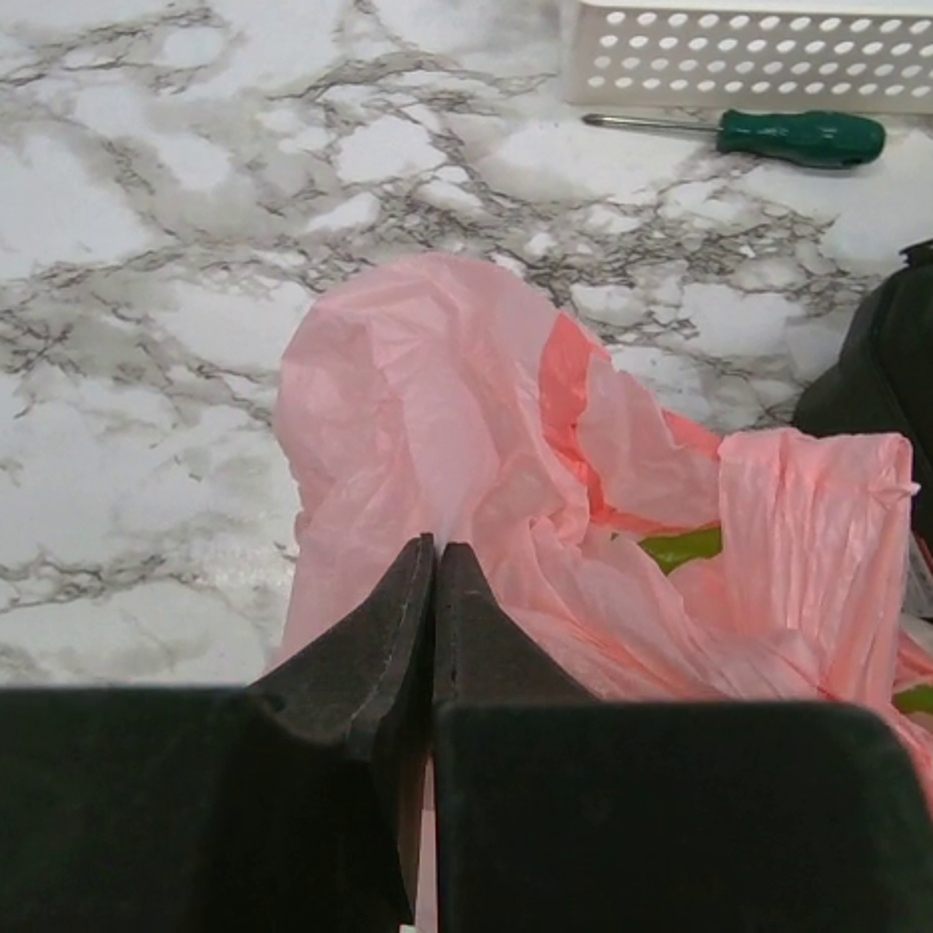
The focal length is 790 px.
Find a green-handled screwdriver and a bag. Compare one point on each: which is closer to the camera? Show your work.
Green-handled screwdriver: pixel (802, 136), depth ≈ 41.3 cm
Bag: pixel (490, 432), depth ≈ 16.2 cm
Comparison: 16.2 < 41.3
Closer: bag
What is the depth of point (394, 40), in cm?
43.8
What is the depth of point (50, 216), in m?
0.404
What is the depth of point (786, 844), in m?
0.029
